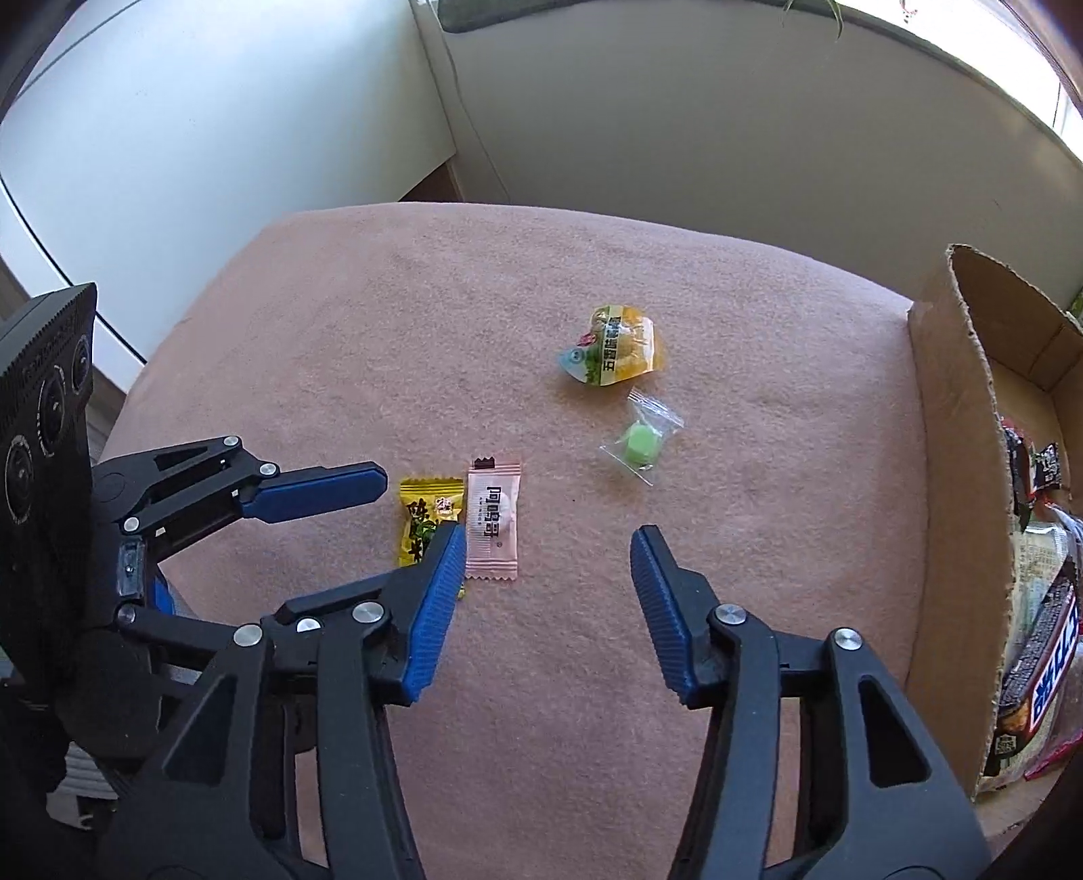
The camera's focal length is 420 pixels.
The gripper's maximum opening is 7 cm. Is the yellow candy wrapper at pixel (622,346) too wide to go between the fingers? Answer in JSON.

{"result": false}

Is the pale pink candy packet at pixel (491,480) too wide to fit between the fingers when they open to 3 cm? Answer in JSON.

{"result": false}

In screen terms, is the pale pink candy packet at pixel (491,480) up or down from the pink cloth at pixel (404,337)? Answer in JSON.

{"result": "down"}

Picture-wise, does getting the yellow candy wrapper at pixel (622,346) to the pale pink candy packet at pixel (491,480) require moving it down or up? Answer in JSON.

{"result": "down"}

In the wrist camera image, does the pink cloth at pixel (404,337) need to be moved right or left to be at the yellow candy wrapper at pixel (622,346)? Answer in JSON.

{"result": "right"}

